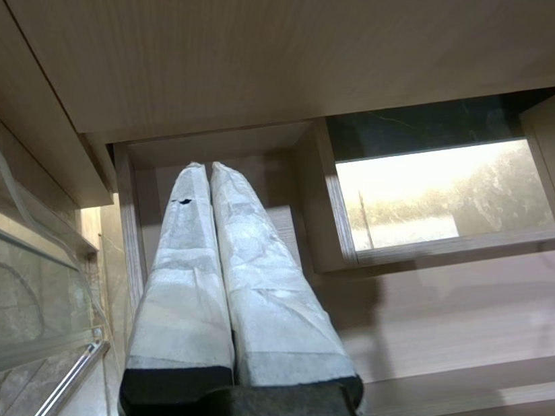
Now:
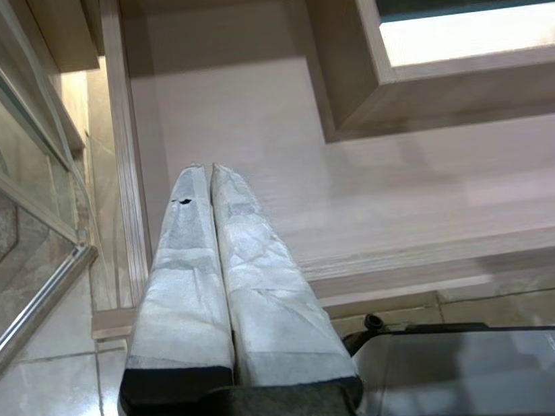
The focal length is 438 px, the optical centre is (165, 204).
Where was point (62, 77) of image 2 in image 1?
[81, 210]
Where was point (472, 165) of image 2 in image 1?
[428, 307]
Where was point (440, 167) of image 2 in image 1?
[401, 308]
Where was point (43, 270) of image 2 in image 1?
[63, 364]
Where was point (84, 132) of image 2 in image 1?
[97, 236]
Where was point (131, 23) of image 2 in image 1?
[144, 174]
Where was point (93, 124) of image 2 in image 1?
[105, 227]
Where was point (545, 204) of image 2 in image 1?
[486, 342]
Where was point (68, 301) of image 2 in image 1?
[84, 387]
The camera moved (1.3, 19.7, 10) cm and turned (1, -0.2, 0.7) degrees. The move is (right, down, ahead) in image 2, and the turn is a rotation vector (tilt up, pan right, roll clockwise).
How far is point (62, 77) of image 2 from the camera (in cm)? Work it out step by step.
Same point in image 1: (81, 210)
Lens distortion: small
Corrected for the turn = (81, 210) rotated by (-1, 0.2, -0.7) degrees = (83, 219)
Parallax in y = 219 - 77 = 142 px
Pixels from centre = 219 - 204 = 15 px
Depth = (focal length × move down - pixels from centre × move ahead) / parallax = (438 × 19.7 - 15 × 10) / 142 = (8628.6 - 150) / 142 = 8478.6 / 142 = 59.7 cm
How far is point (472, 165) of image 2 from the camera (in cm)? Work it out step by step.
Same point in image 1: (428, 307)
Lens distortion: too large to triangulate
Depth ≈ 51.0 cm
